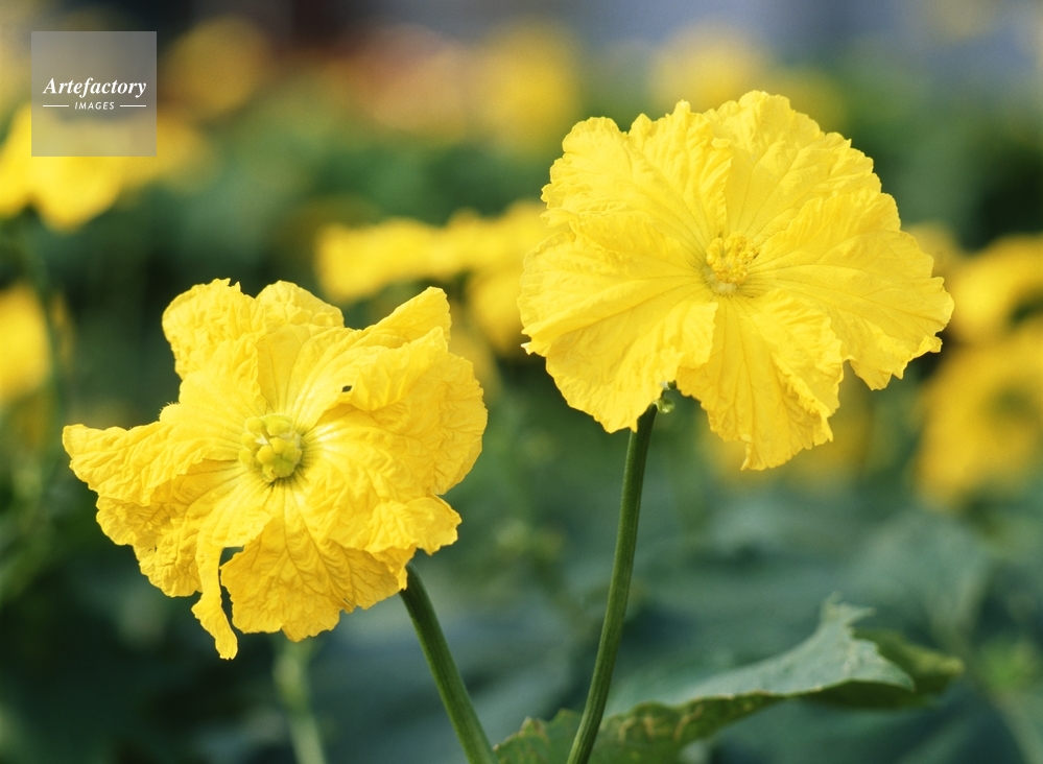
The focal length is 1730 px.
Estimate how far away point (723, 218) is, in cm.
34.5
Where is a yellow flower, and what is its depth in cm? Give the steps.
Position in the image: (726, 273)
Edge pixels: (538, 248), (951, 305)
Apparent size = √((951 − 538)² + (305 − 248)²) = 417 px
Physical size ≈ 8.1 cm
Depth = focal length × physical size / apparent size = 1730 × 8.1 / 417 = 33.6 cm
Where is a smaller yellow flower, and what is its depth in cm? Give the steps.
Position in the image: (288, 456)
Edge pixels: (116, 541), (470, 365)
Apparent size = √((470 − 116)² + (541 − 365)²) = 395 px
Physical size ≈ 7.5 cm
Depth = focal length × physical size / apparent size = 1730 × 7.5 / 395 = 32.8 cm
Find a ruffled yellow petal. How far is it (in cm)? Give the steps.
Position in the image: (615, 315)
Edge pixels: (594, 219), (634, 426)
Apparent size = √((634 − 594)² + (426 − 219)²) = 211 px
Physical size ≈ 4.0 cm
Depth = focal length × physical size / apparent size = 1730 × 4.0 / 211 = 32.8 cm
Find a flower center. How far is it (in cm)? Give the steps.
Position in the image: (270, 446)
Edge pixels: (258, 416), (283, 477)
Apparent size = √((283 − 258)² + (477 − 416)²) = 66 px
Physical size ≈ 1.3 cm
Depth = focal length × physical size / apparent size = 1730 × 1.3 / 66 = 34.1 cm
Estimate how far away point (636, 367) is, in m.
0.321
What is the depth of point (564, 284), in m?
0.328
